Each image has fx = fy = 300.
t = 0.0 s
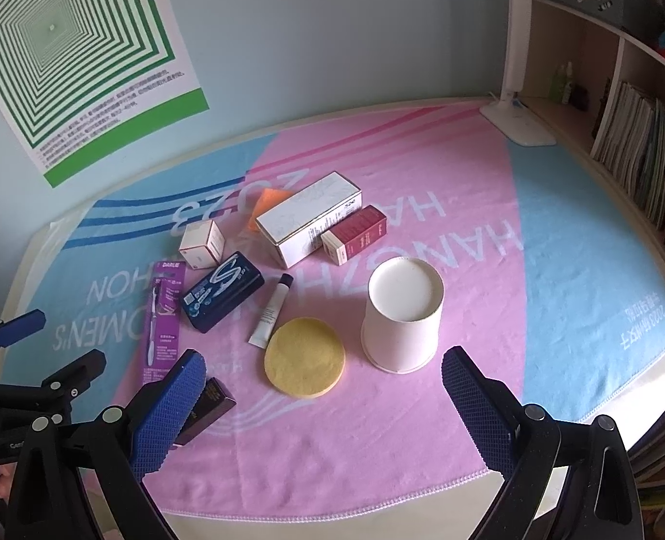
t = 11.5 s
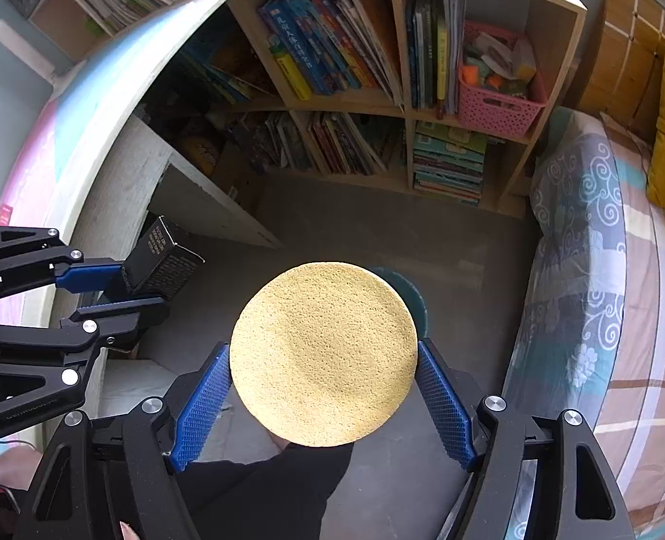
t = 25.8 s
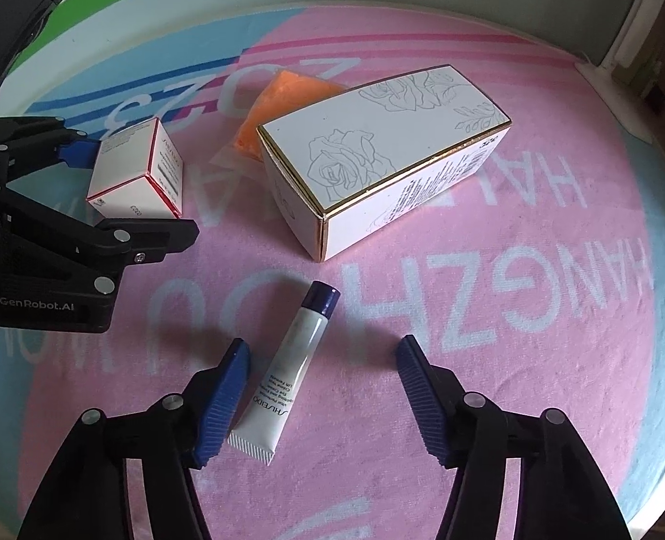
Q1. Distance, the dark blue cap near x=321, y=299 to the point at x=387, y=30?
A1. 0.281 metres.

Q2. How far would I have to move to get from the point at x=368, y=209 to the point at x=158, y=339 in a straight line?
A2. 0.113 metres.

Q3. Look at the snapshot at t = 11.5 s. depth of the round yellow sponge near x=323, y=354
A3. 0.111 metres.

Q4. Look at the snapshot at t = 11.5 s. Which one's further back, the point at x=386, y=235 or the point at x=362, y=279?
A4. The point at x=386, y=235.

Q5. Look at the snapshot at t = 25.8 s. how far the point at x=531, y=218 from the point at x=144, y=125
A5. 0.225 metres.

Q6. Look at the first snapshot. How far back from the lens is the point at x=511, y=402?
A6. 0.071 metres.

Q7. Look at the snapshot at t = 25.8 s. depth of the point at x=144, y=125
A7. 0.119 metres.

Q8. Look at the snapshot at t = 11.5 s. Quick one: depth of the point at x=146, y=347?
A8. 0.981 metres.

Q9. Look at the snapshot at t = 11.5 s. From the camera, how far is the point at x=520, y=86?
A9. 0.429 metres.

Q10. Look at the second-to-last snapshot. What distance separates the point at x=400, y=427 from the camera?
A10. 0.767 metres.

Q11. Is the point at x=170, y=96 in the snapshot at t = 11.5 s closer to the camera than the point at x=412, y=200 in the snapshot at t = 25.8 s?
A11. No.

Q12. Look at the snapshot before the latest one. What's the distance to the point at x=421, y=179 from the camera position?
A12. 0.835 metres.

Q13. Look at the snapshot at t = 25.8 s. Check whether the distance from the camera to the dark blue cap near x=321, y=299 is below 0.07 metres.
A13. No.

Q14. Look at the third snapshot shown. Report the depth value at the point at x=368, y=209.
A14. 0.105 metres.

